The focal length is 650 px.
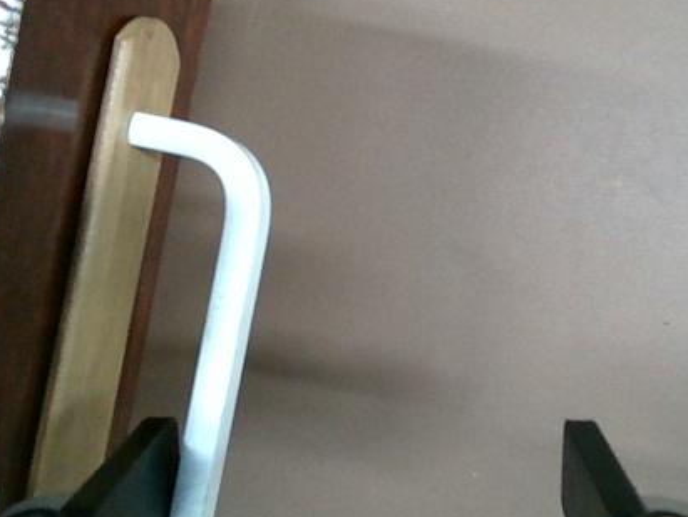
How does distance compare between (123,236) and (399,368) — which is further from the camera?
(399,368)

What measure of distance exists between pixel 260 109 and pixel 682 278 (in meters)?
0.203

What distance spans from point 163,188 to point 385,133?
136 mm

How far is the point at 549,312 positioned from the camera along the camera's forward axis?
28.3 centimetres

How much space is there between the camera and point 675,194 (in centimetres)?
27.1

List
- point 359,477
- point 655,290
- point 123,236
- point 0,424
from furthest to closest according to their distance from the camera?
point 359,477 > point 655,290 > point 123,236 > point 0,424

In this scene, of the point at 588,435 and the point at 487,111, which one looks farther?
the point at 487,111

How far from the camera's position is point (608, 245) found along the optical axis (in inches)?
10.91

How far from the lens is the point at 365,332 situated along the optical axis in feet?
0.968

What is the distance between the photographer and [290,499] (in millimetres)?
305

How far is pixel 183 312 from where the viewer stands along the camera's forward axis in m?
0.306

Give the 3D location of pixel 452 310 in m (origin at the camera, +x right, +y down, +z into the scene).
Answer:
(0.049, 0.023, 0.289)

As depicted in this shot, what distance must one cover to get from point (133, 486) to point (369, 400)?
0.569ft

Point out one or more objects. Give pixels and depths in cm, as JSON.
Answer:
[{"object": "white bar handle", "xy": [220, 353], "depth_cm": 14.6}]

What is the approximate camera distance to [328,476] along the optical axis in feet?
0.991

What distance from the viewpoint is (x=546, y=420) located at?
0.287 meters

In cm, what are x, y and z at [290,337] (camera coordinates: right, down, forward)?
(-2.3, 3.5, 30.0)

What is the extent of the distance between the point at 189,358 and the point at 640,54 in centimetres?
24.4
